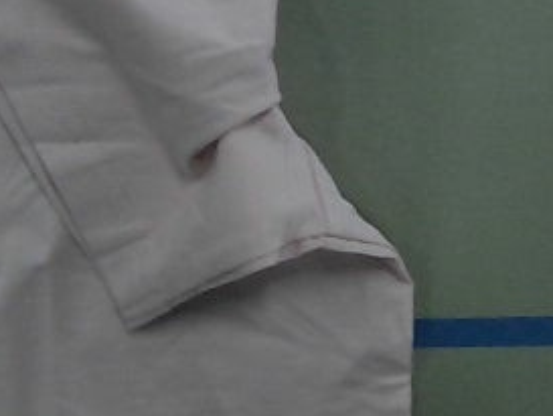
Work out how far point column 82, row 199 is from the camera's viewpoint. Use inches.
12.4 inches
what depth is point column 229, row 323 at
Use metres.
0.313 metres
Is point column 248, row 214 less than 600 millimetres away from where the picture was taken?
yes
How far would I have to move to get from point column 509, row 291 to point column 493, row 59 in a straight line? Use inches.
3.0 inches
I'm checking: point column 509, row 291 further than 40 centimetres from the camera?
no
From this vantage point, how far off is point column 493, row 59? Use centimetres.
30.4 centimetres
